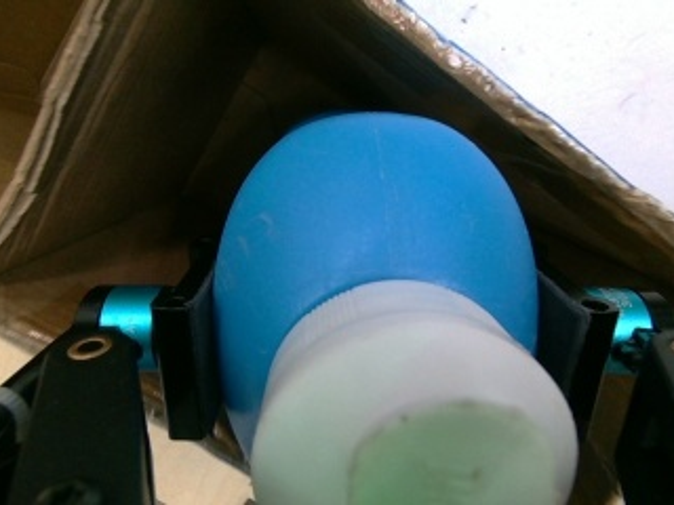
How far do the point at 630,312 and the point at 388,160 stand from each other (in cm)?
5.5

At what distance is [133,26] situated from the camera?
0.092 meters

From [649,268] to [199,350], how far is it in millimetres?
90

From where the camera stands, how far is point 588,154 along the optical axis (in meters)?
0.085

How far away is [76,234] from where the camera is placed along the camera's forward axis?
12.8cm

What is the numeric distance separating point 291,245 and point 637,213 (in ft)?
0.218

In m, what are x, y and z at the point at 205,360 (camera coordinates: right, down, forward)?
(-0.025, 0.020, 0.084)

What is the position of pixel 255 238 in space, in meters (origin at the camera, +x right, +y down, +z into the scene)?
(-0.015, -0.003, 0.084)

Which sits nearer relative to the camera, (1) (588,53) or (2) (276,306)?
(2) (276,306)

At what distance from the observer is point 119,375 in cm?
6.4

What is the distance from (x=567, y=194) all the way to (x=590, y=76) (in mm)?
173

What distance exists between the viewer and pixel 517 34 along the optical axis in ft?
0.772

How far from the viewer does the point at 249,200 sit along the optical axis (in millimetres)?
89

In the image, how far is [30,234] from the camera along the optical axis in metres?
0.100

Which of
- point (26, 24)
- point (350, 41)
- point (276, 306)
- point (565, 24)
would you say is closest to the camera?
point (276, 306)

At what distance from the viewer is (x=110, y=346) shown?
71mm

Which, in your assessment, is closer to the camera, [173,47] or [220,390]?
[220,390]

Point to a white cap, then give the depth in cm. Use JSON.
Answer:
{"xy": [413, 411], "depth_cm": 5.2}
